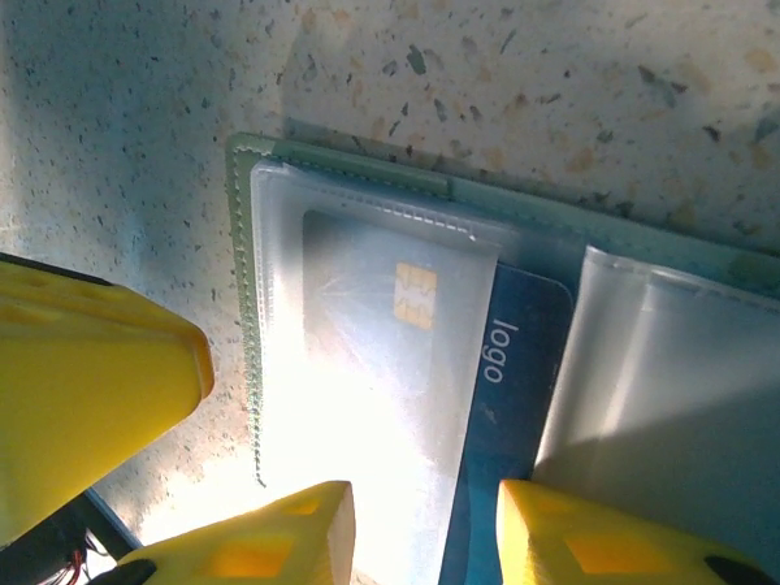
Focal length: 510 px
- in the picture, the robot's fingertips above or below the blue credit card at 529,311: below
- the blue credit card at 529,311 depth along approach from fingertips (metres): 0.006
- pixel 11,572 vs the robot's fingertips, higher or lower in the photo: lower
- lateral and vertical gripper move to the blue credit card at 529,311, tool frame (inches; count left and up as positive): [-0.7, 1.4]
